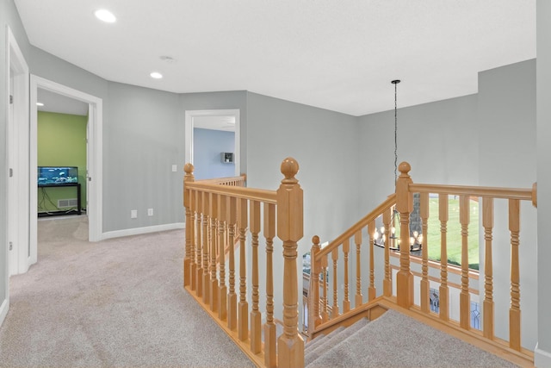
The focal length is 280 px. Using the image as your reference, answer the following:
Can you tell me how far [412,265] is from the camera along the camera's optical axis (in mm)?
5391

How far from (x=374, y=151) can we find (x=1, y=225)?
6.03m

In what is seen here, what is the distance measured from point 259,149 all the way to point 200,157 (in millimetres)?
3677

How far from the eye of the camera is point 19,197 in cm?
270

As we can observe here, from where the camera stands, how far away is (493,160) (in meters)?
3.48

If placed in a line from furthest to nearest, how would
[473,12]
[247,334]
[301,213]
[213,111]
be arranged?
[213,111] → [473,12] → [247,334] → [301,213]

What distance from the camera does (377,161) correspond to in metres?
6.19

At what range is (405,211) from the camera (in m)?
1.97

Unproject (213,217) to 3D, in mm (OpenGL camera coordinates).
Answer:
(-406, -222, -1858)

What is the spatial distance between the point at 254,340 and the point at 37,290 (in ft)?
6.65

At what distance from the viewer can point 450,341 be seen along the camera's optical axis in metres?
1.64

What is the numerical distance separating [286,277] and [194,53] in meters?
2.88

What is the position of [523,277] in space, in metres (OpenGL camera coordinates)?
(2.75, -1.03, -3.11)

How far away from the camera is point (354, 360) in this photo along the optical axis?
60.6 inches

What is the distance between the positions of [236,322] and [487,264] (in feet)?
4.94

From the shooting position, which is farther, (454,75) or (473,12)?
(454,75)

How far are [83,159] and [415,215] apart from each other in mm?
7562

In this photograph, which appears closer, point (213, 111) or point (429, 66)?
point (429, 66)

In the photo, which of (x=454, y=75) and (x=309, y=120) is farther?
(x=309, y=120)

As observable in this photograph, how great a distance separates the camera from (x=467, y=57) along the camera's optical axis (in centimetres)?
326

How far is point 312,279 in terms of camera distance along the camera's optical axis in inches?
120

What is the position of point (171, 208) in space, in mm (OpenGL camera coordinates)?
(-1731, -402, -4699)

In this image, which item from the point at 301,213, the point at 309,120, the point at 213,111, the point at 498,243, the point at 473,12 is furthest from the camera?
the point at 309,120
